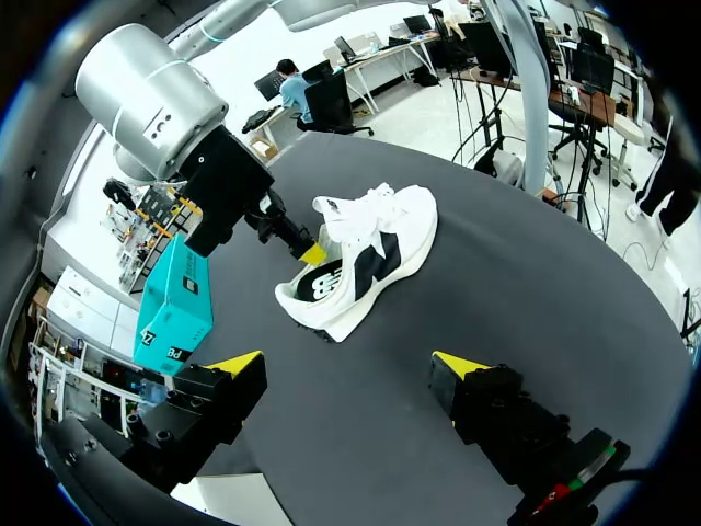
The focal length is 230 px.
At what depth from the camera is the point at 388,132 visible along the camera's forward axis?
7.094 feet

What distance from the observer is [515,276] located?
0.851ft

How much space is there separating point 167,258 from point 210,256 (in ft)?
0.653

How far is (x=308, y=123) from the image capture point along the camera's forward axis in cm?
206.0

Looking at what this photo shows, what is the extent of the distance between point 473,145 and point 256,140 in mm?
2633

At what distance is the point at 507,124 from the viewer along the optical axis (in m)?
1.436

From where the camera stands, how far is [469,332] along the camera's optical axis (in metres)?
0.260

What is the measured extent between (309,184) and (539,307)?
63.0 centimetres

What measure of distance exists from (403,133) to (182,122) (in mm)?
2382

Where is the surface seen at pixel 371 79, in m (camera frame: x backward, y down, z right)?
(-2.842, -3.097, 0.382)

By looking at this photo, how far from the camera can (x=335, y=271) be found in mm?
342

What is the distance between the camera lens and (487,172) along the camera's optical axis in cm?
83.3

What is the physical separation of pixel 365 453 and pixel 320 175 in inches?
26.27

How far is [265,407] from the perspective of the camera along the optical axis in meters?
0.337

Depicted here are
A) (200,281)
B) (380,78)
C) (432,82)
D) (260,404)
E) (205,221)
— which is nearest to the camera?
(205,221)

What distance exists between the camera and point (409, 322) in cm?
30.7

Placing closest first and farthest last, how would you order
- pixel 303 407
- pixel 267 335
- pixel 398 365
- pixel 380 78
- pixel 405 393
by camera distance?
pixel 405 393 < pixel 398 365 < pixel 303 407 < pixel 267 335 < pixel 380 78

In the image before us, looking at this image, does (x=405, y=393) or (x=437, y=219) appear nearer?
(x=405, y=393)

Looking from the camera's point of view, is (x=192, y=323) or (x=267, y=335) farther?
(x=192, y=323)

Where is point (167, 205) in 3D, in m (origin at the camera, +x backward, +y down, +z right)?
(-2.124, -0.778, -2.234)

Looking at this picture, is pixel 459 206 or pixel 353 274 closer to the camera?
pixel 353 274

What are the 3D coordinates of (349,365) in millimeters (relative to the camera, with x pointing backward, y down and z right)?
(-315, 140, 2)

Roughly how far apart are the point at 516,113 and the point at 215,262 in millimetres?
2756
